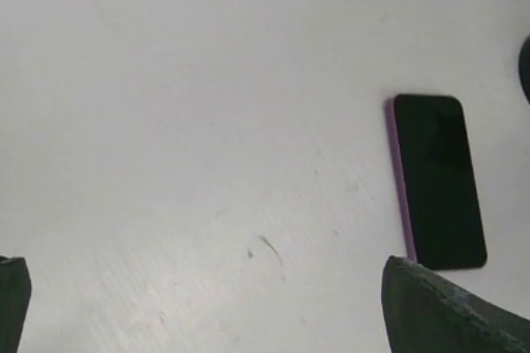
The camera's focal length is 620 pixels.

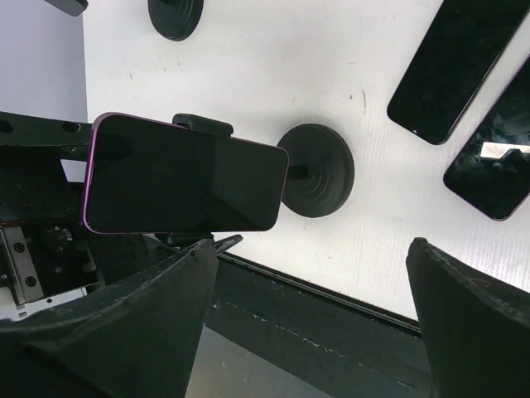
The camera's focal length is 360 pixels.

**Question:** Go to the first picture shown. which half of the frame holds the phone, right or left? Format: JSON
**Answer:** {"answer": "right"}

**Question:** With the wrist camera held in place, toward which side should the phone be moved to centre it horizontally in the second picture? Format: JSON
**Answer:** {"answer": "right"}

